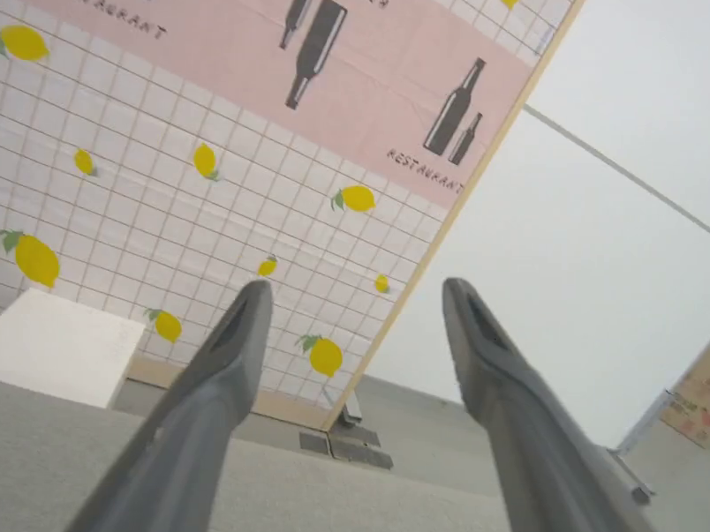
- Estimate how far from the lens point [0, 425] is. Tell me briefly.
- The camera sees point [0, 425] at a depth of 315 millimetres.
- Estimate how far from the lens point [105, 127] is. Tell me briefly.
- The camera sees point [105, 127] at a depth of 676 millimetres.
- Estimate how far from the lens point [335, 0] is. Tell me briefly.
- The camera sees point [335, 0] at a depth of 672 millimetres.
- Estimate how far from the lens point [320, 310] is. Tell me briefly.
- The camera sees point [320, 310] at a depth of 899 millimetres.
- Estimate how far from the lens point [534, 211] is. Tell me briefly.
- The camera sees point [534, 211] at a depth of 1111 millimetres.
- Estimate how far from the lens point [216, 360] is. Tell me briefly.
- The camera sees point [216, 360] at a depth of 81 millimetres.
